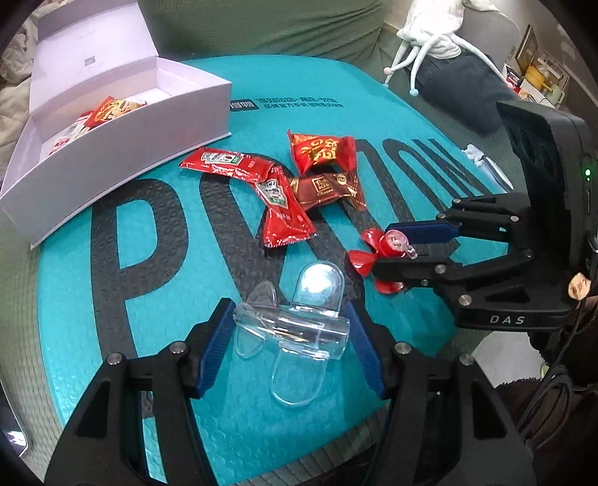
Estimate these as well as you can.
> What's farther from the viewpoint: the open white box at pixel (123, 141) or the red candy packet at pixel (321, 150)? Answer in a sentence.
That's the red candy packet.
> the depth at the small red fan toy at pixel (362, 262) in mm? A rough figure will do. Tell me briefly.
Around 149 mm.
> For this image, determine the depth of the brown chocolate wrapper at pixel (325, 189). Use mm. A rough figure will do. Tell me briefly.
Roughly 174 mm from the viewpoint.
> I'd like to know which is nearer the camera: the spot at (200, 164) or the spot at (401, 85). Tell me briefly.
The spot at (200, 164), by the look of it.
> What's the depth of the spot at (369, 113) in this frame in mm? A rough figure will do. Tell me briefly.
Close to 325 mm.
